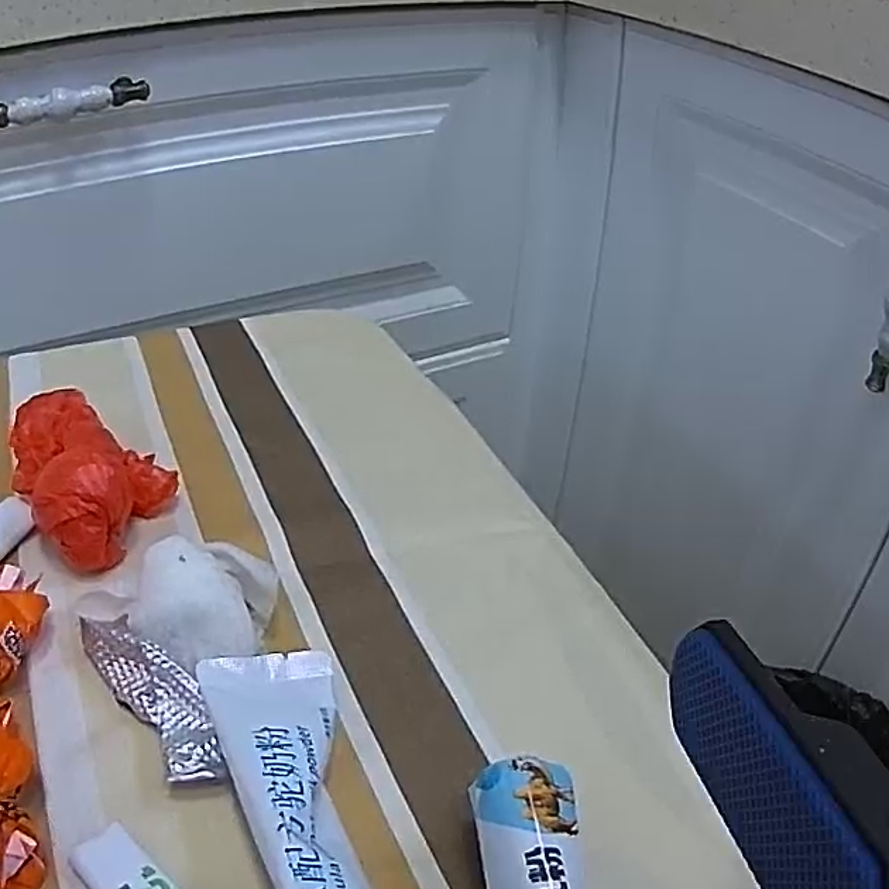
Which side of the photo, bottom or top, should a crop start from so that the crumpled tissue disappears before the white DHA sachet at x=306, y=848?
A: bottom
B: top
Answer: B
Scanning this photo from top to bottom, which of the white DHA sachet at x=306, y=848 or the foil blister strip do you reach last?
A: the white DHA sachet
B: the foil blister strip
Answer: A
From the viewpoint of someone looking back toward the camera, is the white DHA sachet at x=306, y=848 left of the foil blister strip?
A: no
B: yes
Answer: B
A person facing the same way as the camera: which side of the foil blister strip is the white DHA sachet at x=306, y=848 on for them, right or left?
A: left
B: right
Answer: B
